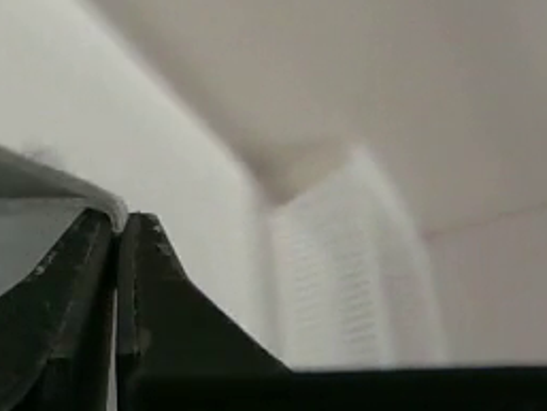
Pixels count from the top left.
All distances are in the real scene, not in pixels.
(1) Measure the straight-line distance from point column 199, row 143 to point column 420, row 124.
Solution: 219 mm
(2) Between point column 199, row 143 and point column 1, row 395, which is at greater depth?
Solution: point column 199, row 143
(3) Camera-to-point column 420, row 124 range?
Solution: 846 mm
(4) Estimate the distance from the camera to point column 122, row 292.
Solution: 106 mm
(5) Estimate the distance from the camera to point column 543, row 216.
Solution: 1012 mm
